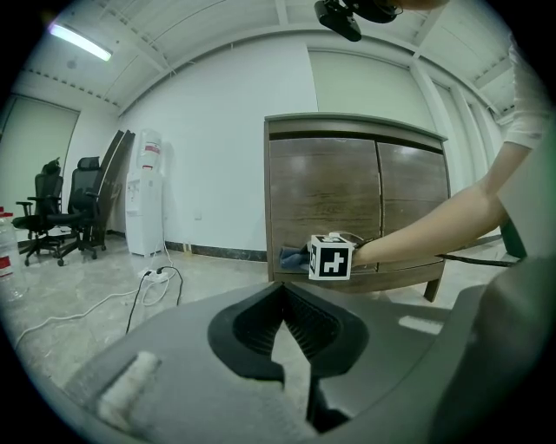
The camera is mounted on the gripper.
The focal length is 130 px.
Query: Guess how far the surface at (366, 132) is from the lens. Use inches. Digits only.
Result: 13.6
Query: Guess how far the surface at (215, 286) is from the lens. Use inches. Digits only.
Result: 25.7
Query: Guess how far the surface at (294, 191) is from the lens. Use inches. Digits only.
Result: 15.8
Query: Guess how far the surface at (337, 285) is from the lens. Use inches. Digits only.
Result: 15.8
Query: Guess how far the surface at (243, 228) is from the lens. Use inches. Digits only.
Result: 40.2
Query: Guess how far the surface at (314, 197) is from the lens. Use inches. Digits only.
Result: 15.6
